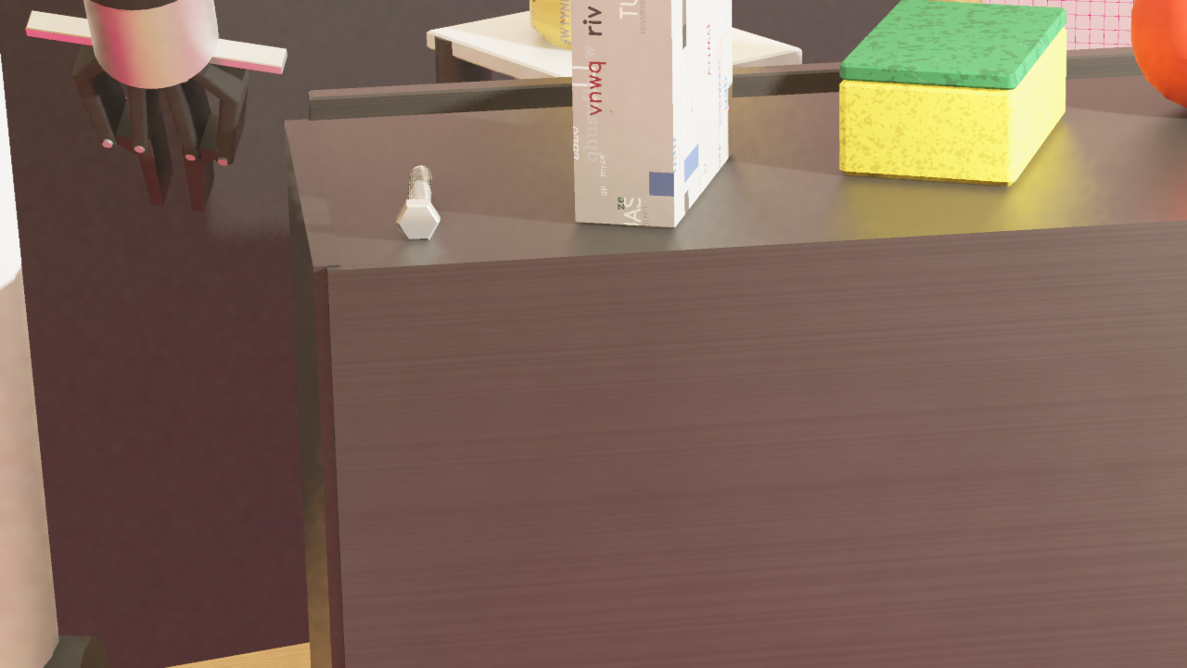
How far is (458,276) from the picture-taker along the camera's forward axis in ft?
4.073

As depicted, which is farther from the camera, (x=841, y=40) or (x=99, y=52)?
(x=841, y=40)

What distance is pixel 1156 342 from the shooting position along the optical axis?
128.1 cm

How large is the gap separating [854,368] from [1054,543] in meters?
0.097

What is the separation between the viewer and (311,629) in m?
1.448

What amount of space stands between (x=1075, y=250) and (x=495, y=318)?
194 mm

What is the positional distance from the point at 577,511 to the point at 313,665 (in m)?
0.207

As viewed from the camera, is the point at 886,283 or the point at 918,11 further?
the point at 918,11

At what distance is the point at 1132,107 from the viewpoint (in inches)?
55.13

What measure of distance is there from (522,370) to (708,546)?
0.090 meters

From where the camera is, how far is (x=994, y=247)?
4.141ft

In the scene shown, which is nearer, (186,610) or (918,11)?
(918,11)

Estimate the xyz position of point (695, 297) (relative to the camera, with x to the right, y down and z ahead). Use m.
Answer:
(0.034, -0.012, 1.254)

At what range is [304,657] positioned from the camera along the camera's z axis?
1793 mm

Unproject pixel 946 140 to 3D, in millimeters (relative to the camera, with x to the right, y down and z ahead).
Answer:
(121, -66, 1308)

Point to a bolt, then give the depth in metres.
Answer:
[418, 207], 1.260 metres

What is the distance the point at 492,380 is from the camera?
1.255 meters

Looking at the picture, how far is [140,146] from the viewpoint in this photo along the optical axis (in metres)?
1.731
